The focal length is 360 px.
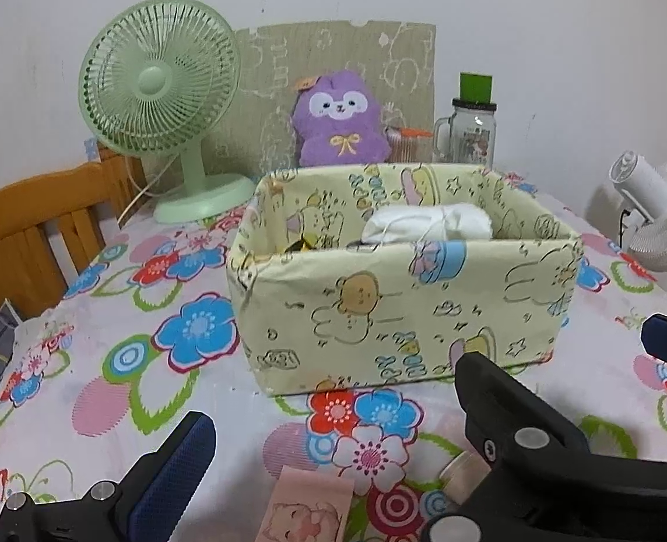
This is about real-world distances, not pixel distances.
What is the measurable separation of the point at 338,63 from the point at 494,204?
447 millimetres

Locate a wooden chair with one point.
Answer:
(13, 250)

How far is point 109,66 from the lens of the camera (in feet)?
1.071

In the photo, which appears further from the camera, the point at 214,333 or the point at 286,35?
the point at 286,35

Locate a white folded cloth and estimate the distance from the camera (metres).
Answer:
(427, 222), 0.229 metres

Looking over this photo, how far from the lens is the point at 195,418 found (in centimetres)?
10.0

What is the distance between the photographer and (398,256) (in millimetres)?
161

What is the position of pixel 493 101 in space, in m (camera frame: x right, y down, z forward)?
(0.305, -0.347, 0.604)

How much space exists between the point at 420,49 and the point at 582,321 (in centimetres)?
54.4

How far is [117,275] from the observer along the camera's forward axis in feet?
1.235

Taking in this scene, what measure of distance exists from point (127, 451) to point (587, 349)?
335 millimetres

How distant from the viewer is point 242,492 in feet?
0.520

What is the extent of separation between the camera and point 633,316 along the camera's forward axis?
24.7cm

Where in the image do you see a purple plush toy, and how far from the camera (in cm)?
[337,120], 51.0 cm

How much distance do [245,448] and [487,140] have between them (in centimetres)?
53.4

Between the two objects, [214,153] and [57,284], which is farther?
[57,284]

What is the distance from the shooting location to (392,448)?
0.177 meters

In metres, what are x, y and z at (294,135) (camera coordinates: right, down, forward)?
(-0.074, -0.248, 0.622)

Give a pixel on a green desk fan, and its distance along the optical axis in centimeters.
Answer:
(160,86), 35.2 centimeters

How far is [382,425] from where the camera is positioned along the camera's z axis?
0.625 ft

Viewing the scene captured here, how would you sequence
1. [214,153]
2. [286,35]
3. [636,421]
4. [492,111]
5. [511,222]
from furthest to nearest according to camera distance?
[214,153]
[286,35]
[492,111]
[511,222]
[636,421]

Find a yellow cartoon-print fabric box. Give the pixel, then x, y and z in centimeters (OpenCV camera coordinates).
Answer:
[406,314], at (3.7, 2.2, 17.9)
